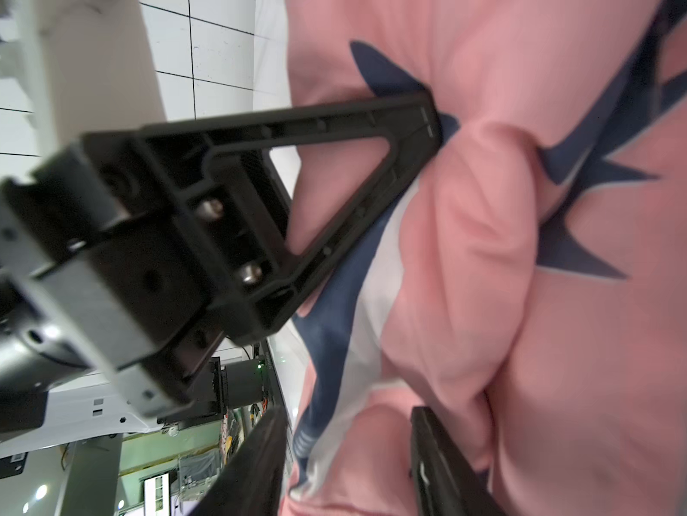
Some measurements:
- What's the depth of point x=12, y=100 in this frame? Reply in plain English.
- The z-distance from the camera to point x=12, y=100 is 43 centimetres.
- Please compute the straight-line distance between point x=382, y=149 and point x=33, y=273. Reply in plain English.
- The distance of point x=382, y=149 from point x=33, y=273 is about 11 centimetres.
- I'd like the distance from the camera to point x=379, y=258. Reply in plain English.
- Seen from the camera, point x=379, y=258 lies at a depth of 10 centimetres.
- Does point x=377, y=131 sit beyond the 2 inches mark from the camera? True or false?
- True
